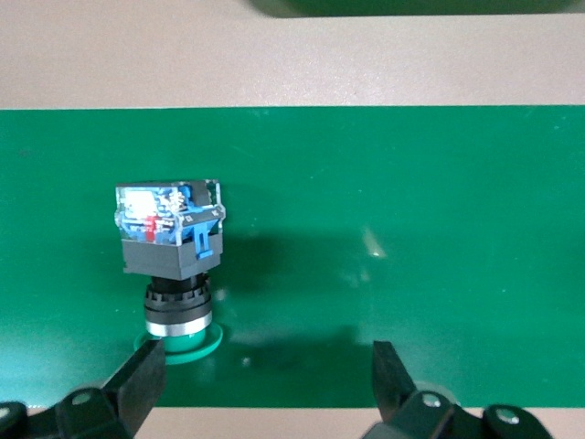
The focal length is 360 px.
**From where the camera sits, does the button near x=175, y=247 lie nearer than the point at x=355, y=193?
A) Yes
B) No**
A)

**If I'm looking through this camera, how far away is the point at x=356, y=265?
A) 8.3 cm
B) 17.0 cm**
B)

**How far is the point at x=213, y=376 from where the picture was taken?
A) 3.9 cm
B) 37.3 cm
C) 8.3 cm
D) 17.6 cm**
D)

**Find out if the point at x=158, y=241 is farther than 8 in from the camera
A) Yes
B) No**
B)

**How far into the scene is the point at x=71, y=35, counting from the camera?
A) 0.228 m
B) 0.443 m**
A)

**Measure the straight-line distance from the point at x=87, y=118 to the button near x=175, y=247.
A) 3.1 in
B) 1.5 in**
A)

